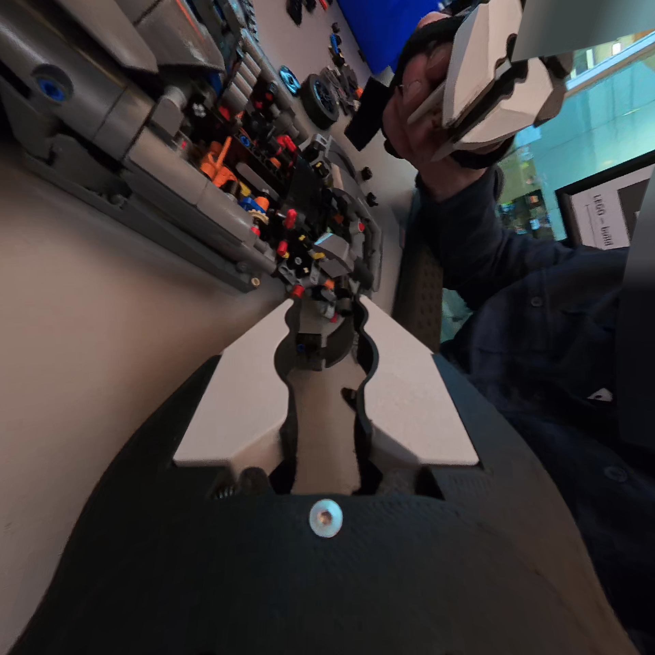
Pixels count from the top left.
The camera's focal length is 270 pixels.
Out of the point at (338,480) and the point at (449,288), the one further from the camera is the point at (449,288).
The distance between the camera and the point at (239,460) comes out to 2.5 inches.
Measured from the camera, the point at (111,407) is 4.5 inches away.
